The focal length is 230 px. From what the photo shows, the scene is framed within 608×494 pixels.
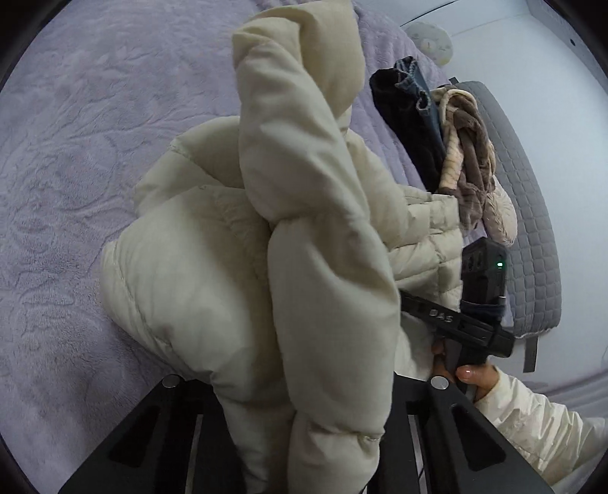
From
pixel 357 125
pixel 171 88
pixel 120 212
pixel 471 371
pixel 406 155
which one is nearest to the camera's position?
pixel 120 212

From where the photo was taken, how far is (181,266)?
60mm

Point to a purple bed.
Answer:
[68, 160]

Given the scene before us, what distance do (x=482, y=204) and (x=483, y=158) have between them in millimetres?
127

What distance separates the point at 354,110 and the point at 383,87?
0.173 m

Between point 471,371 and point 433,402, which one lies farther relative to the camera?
point 471,371

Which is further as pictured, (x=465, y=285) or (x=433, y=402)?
(x=465, y=285)

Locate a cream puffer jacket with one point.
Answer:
[304,266]

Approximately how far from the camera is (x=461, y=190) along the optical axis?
421 millimetres

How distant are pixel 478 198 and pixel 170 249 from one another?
57.7 centimetres

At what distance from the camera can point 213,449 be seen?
4.1cm

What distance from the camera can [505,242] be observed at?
67.3cm

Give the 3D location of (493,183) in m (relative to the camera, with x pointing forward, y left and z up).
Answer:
(0.545, -0.611, 0.243)

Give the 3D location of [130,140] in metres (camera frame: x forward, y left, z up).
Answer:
(0.096, 0.104, 0.070)

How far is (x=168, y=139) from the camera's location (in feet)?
0.373

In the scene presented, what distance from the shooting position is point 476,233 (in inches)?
26.66

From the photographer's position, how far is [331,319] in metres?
0.049

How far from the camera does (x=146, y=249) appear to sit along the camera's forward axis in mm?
61

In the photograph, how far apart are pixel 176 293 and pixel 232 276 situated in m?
0.017
